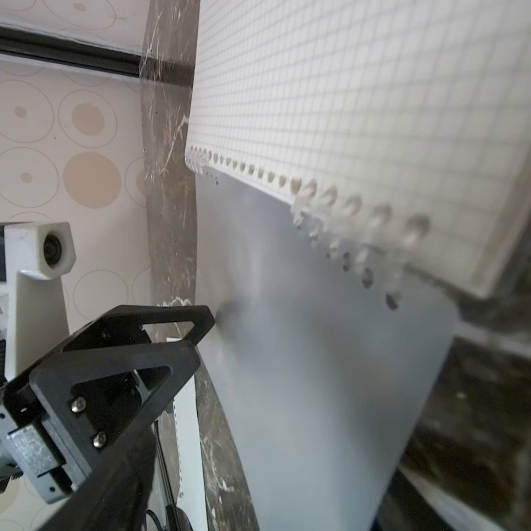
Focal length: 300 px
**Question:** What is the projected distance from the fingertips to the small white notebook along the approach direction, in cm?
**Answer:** Approx. 1.4 cm.

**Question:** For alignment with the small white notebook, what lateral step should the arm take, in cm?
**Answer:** Around 3.2 cm to the right.

